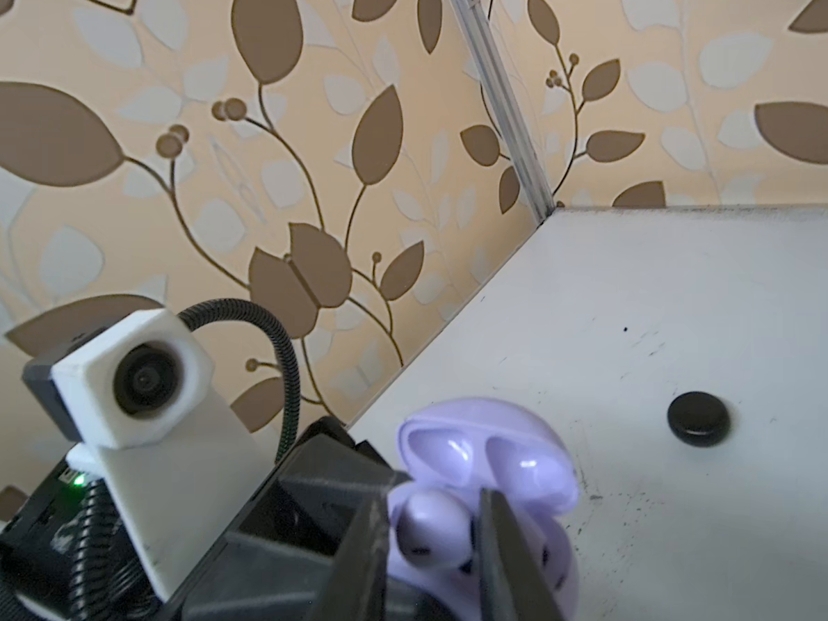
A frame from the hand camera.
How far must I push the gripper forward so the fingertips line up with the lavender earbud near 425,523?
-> 0.8 centimeters
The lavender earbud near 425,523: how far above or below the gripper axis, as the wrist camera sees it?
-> down: 1.3 centimeters
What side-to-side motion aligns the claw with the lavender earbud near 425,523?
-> left: 0.1 centimeters
